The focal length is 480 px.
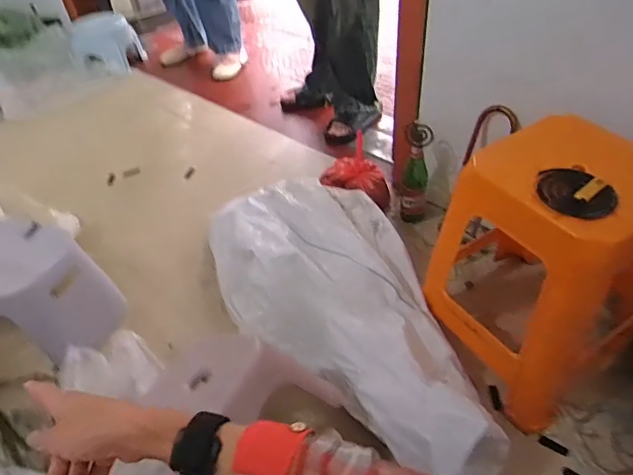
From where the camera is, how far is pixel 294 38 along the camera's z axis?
2670 millimetres

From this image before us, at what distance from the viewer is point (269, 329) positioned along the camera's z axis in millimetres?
1102

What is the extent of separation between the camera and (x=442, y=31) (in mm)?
1171

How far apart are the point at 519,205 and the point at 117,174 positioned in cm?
140.3

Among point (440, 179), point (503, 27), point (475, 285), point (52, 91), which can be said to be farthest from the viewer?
point (52, 91)

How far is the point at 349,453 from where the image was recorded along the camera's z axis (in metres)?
0.345

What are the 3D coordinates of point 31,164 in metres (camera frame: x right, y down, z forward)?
(-1.086, -0.279, 1.890)

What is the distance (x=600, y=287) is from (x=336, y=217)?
590 mm

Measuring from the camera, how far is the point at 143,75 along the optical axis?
7.683ft

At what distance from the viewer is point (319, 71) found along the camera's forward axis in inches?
73.65

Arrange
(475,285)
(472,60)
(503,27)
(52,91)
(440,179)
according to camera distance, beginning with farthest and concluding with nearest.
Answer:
(52,91) → (440,179) → (475,285) → (472,60) → (503,27)

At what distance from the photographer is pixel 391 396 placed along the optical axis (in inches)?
34.56

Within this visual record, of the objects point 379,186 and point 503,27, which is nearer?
point 503,27

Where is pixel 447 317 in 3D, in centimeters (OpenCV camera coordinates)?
(29.2, 17.9, 106.7)

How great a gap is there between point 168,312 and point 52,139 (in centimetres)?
117.4

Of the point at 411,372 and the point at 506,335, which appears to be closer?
the point at 411,372

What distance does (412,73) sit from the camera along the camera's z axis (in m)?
1.313

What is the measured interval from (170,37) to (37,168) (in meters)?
1.053

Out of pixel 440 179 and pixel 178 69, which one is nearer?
pixel 440 179

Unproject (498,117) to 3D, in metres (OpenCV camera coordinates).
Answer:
(0.458, -0.300, 1.192)

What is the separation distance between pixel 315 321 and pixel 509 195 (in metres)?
0.487

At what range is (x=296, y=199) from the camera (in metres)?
1.258

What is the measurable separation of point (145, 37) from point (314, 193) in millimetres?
1880
